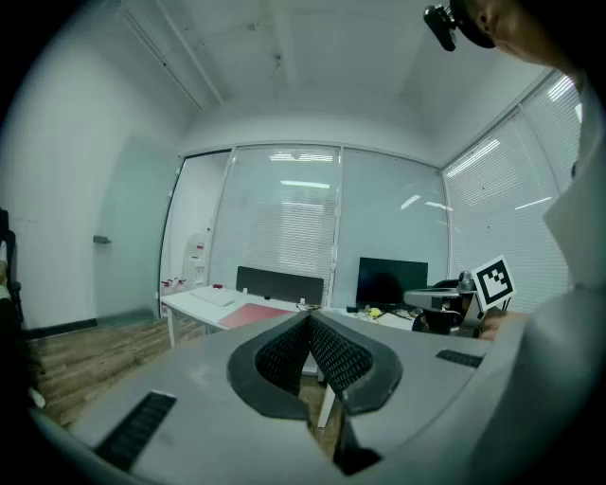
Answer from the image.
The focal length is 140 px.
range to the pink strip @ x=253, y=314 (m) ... 0.83
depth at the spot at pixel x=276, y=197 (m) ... 1.33
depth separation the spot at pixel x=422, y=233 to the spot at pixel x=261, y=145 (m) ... 0.23
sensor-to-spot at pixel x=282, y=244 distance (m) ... 1.27
